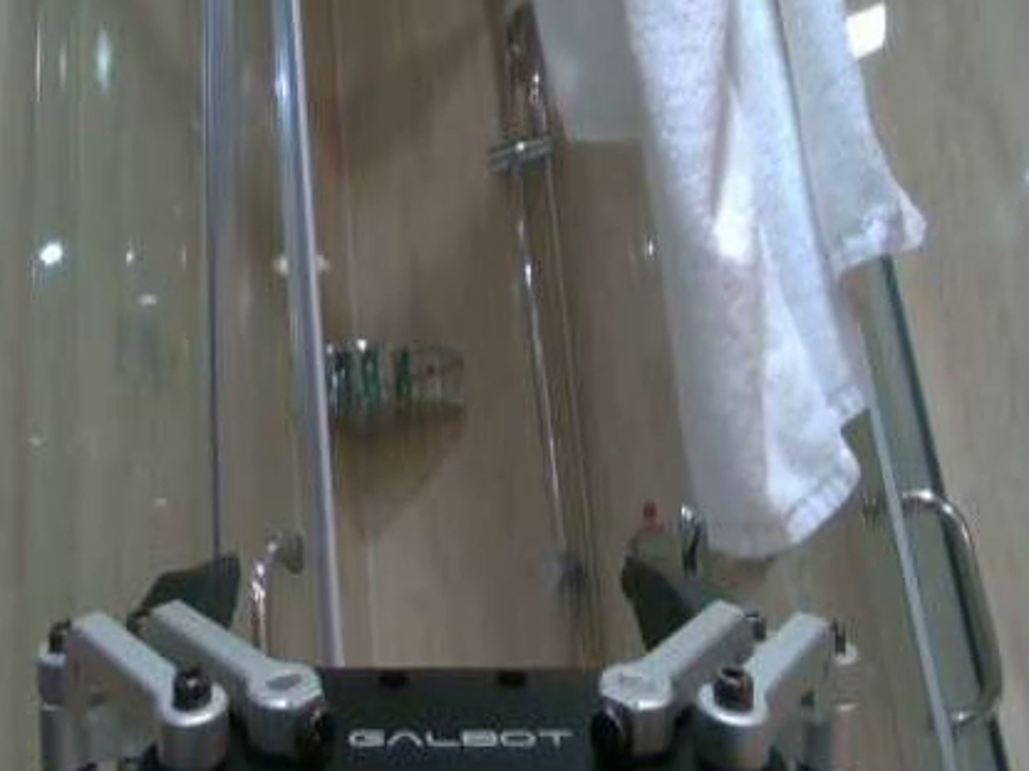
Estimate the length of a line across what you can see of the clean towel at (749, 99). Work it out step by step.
Actual span ~ 19.1 cm
Edges: (608, 138), (857, 71)
Apparent span = sqrt((857 - 608)**2 + (138 - 71)**2) = 258 px
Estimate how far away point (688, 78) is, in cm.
52.6
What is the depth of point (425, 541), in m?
1.452
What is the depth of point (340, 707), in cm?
13.3
